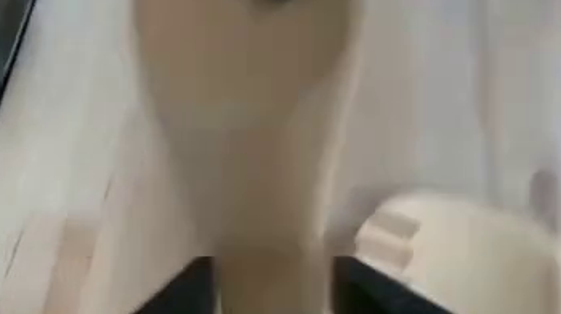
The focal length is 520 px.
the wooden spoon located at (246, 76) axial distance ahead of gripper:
4.4cm.
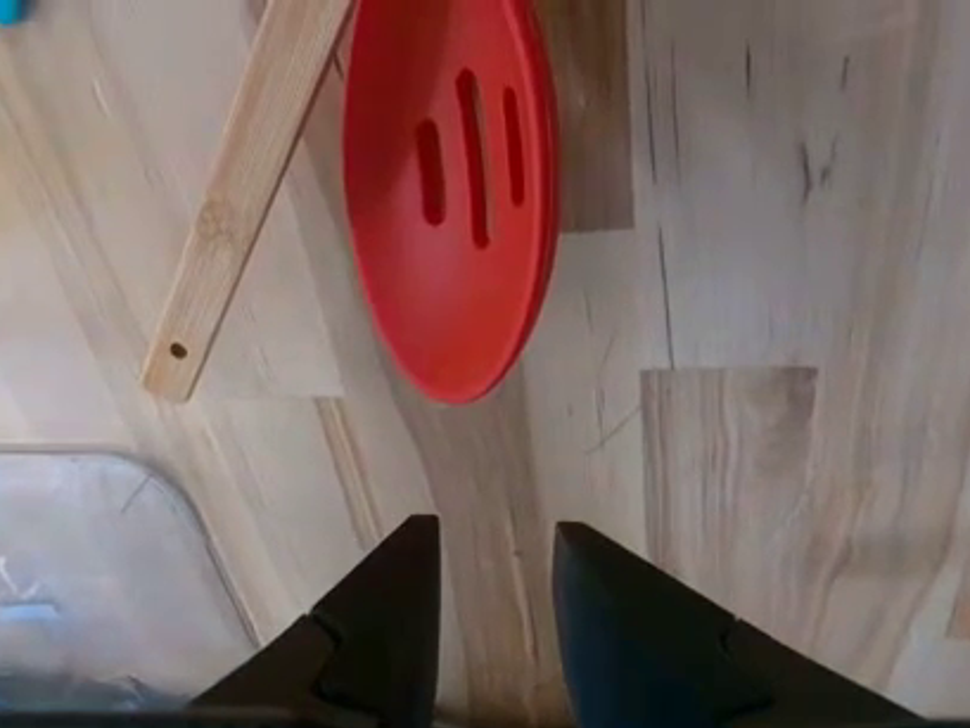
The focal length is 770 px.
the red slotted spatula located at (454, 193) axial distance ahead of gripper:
8.3cm.
